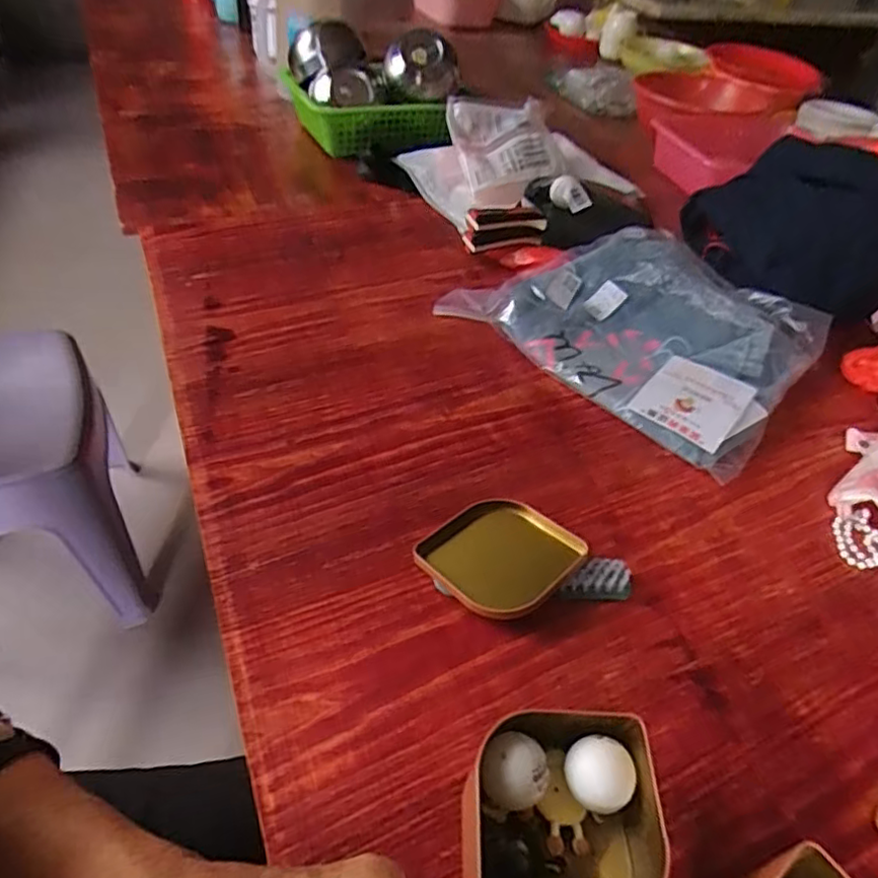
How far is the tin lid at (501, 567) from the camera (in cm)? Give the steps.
Endpoints: (456, 600), (543, 514)
True size ≈ 9.4 cm
Apparent size = √((543 - 456)² + (600 - 514)²) = 122 px
Focal length ≈ 620 px
Distance from the camera = focal length × true size / apparent size = 620 × 9.4 / 122 = 47.8 cm
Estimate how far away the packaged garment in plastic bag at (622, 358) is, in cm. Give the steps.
Endpoints: (451, 290), (746, 464)
True size ≈ 38.0 cm
Apparent size = √((746 - 451)² + (464 - 290)²) = 342 px
Distance from the camera = focal length × true size / apparent size = 620 × 38.0 / 342 = 68.9 cm
